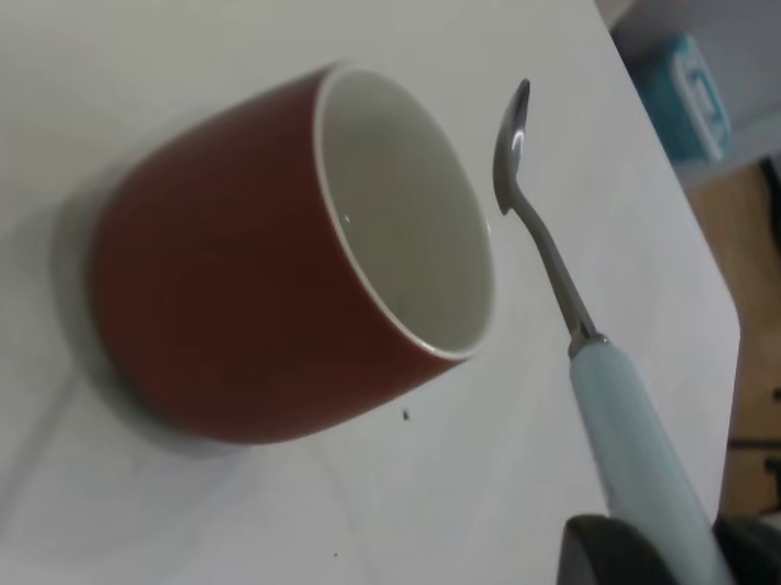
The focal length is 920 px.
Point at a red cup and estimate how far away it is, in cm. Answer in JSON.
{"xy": [291, 260], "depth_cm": 21.9}
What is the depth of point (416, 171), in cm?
27.0
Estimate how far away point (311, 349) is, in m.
0.229
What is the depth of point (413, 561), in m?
0.352
